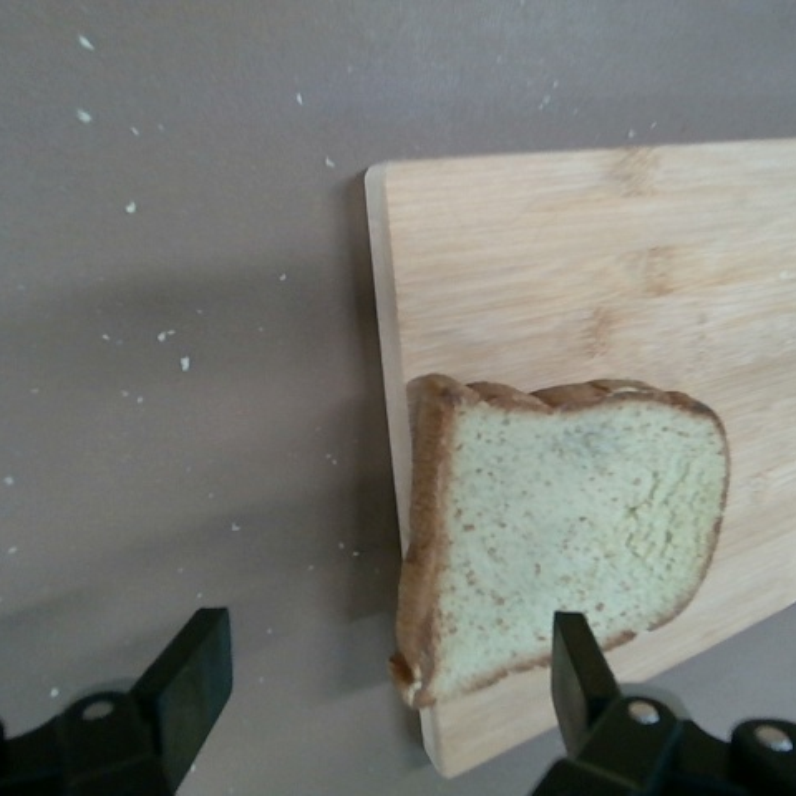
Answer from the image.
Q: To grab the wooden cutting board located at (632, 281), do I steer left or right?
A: Right, no doubt.
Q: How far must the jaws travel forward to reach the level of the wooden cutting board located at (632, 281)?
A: That'd be 3.4 in.
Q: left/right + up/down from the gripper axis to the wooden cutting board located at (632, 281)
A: You'd move 3.3 in right and 3.7 in up.
